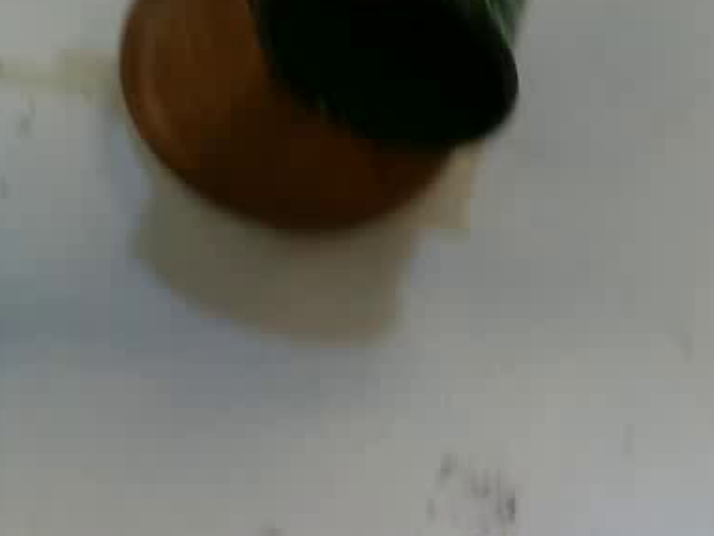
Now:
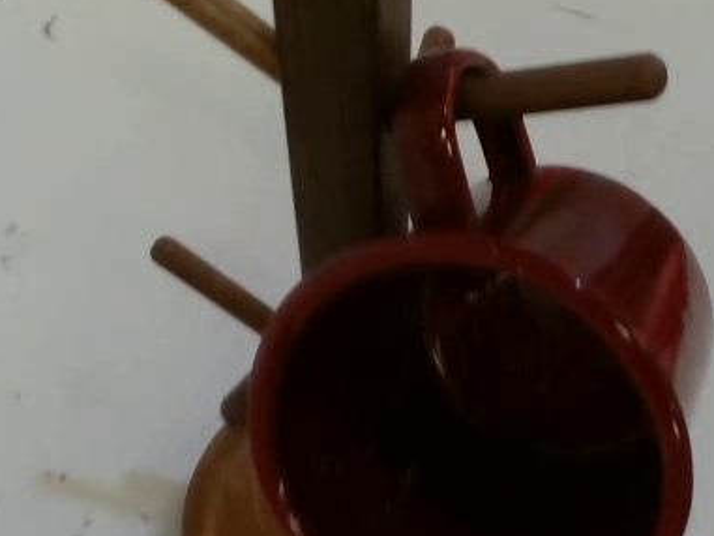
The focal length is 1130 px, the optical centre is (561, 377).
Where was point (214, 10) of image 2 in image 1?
out of view
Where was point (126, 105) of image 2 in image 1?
out of view
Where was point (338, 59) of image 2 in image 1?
out of view
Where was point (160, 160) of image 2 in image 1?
out of view
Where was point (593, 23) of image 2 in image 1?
out of view
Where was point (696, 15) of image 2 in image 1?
out of view
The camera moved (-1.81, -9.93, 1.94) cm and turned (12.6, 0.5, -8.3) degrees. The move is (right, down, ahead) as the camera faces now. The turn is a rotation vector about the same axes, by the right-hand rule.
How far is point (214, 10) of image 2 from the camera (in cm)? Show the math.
In image 1: out of view, so can't triangulate
Depth ≈ 24.2 cm
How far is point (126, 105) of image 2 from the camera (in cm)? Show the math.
In image 1: out of view, so can't triangulate
Depth ≈ 58.2 cm
